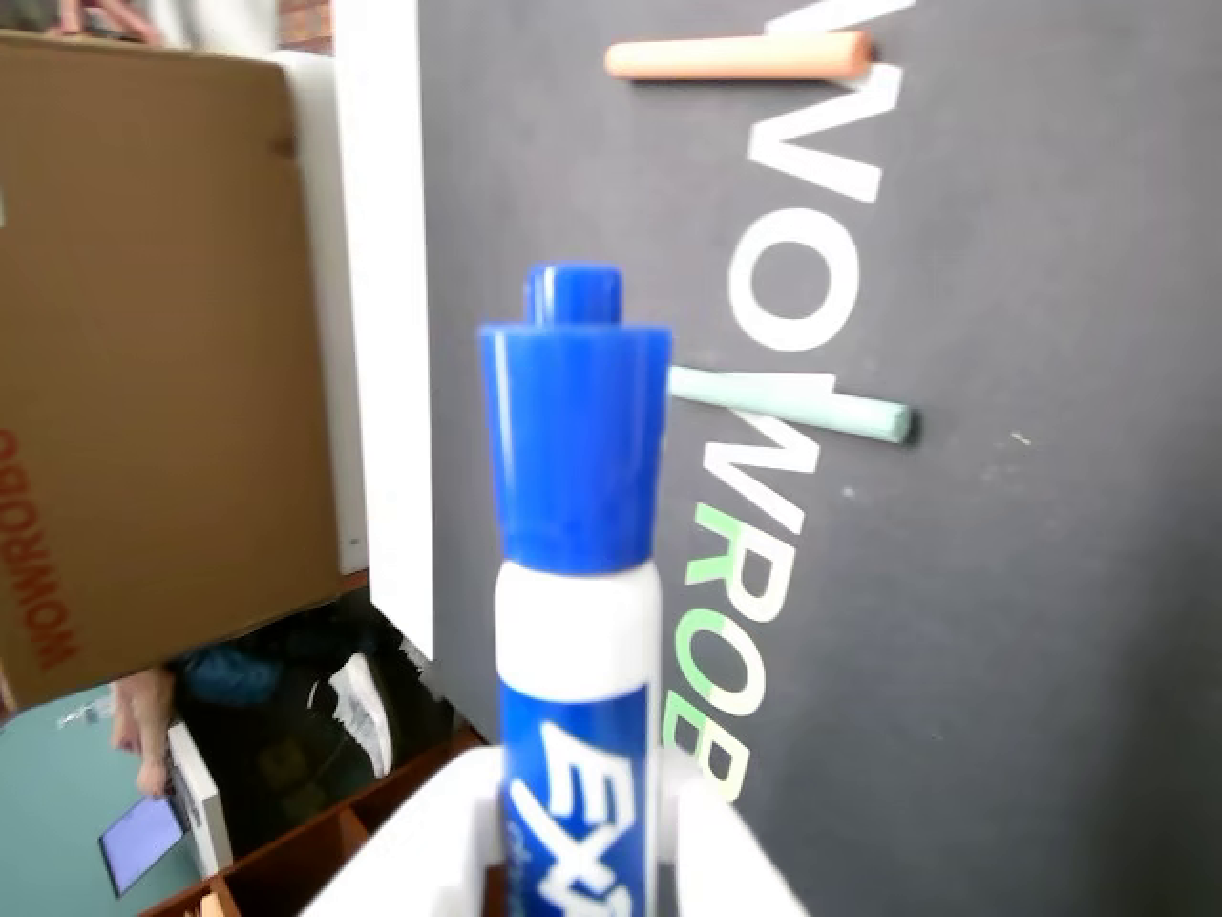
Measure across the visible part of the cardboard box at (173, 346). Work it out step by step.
Actual span ~ 39.6 cm
Opposite edges: (173, 50), (173, 656)
Apparent span = 656 - 50 = 606 px
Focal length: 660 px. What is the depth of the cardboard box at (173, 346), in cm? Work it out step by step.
Distance = focal length * actual span / apparent span = 660 * 39.6 / 606 = 43.1 cm
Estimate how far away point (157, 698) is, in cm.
137.5
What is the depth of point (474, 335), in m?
0.30
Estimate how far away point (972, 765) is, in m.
0.18
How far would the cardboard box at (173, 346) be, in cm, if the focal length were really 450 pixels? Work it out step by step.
Distance = focal length * actual span / apparent span = 450 * 39.6 / 606 = 29.4 cm
